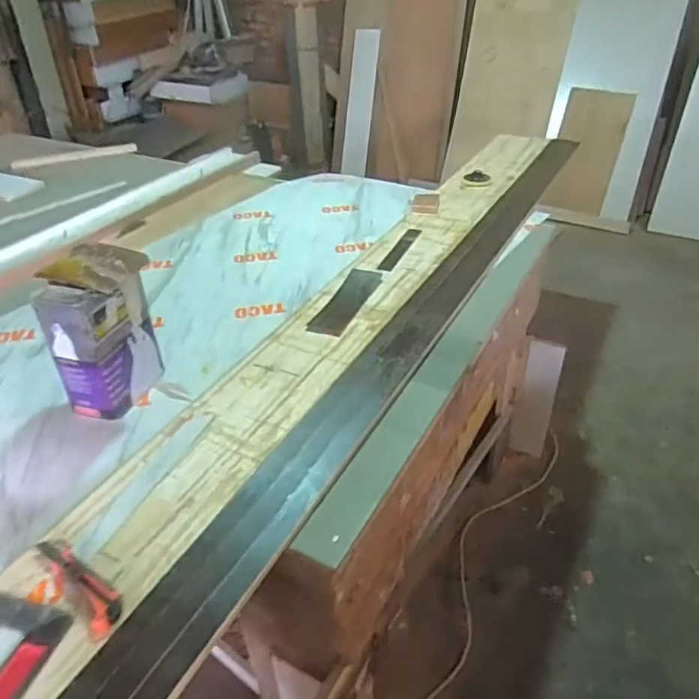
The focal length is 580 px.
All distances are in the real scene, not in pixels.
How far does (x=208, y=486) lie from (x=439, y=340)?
1.821ft

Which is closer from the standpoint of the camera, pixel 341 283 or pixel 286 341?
pixel 286 341

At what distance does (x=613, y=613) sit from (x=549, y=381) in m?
0.72

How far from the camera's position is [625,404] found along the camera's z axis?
2.35 m

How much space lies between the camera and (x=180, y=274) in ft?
5.01

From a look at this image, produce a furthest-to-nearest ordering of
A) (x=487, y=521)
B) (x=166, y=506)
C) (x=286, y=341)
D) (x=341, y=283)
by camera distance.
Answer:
(x=487, y=521) → (x=341, y=283) → (x=286, y=341) → (x=166, y=506)

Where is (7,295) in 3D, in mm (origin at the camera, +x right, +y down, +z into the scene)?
(-850, -135, 1450)

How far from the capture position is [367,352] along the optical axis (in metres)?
1.17

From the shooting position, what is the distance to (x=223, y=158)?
2.29 metres

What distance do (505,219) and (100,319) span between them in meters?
1.20

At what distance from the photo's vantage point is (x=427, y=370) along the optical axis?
3.720 feet

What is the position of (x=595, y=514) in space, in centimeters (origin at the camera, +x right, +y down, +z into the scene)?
(78.9, 52.9, 187.7)

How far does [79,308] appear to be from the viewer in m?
0.94

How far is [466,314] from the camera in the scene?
4.204 feet

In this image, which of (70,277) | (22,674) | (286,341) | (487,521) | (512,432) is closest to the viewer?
(22,674)

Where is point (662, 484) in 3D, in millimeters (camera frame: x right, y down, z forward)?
(1115, 479, 2081)

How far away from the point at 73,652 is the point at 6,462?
457 millimetres

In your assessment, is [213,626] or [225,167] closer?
[213,626]

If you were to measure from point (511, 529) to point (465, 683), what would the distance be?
0.49 m

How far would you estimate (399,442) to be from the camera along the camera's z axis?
1002mm

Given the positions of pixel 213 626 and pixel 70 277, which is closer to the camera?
pixel 213 626

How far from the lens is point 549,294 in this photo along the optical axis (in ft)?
8.12

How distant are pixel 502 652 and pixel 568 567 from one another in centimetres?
34.2
